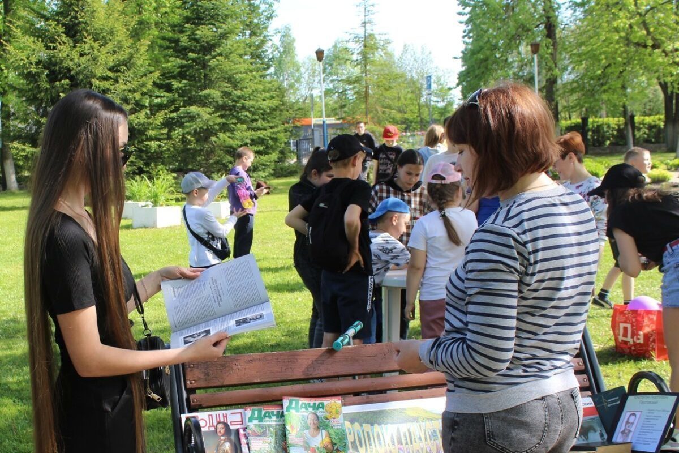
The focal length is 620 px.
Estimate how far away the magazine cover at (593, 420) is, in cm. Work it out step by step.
Opposite edges: (590, 396), (584, 444)
Actual size ≈ 21.3 cm
Size in pixels = √((590 − 584)² + (444 − 396)²) = 48 px
Distance = focal length × actual size ÷ size in pixels = 620 × 21.3 ÷ 48 = 275.1 cm
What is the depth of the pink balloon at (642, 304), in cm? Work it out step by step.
Opposite edges: (627, 304), (661, 305)
Actual size ≈ 29.1 cm
Size in pixels = √((661 − 627)² + (305 − 304)²) = 34 px
Distance = focal length × actual size ÷ size in pixels = 620 × 29.1 ÷ 34 = 530.6 cm
